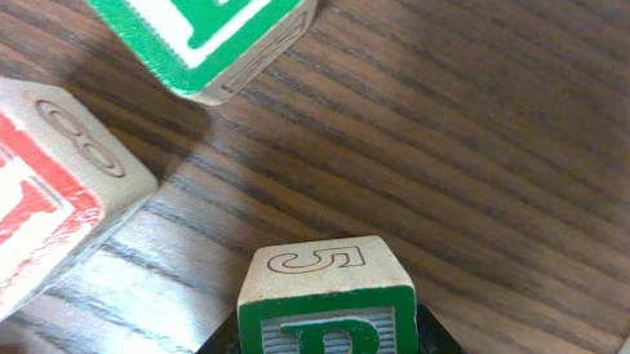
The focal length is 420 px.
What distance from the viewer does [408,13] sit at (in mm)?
94

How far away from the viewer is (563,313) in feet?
0.347

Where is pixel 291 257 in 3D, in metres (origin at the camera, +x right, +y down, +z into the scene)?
(-0.005, 0.017, 0.089)

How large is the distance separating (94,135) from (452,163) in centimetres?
7.8

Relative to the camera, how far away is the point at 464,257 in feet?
0.336

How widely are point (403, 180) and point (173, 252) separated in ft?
0.183

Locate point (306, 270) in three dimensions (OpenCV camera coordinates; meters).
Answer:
(-0.002, 0.018, 0.081)

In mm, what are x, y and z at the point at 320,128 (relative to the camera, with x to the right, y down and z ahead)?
(1, -11, 95)

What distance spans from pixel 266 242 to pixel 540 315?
7.2cm

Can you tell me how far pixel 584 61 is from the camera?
0.322 ft

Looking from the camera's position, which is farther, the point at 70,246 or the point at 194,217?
the point at 194,217

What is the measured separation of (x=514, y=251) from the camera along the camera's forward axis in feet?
0.337

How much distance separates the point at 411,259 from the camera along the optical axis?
0.333 feet

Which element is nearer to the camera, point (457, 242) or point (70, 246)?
point (70, 246)

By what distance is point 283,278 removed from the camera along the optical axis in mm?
78

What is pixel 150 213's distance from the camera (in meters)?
0.095

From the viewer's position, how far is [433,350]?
6.9 cm

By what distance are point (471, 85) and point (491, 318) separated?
2.29 inches

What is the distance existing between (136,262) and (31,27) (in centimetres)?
5.5

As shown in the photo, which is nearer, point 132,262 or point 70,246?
point 70,246
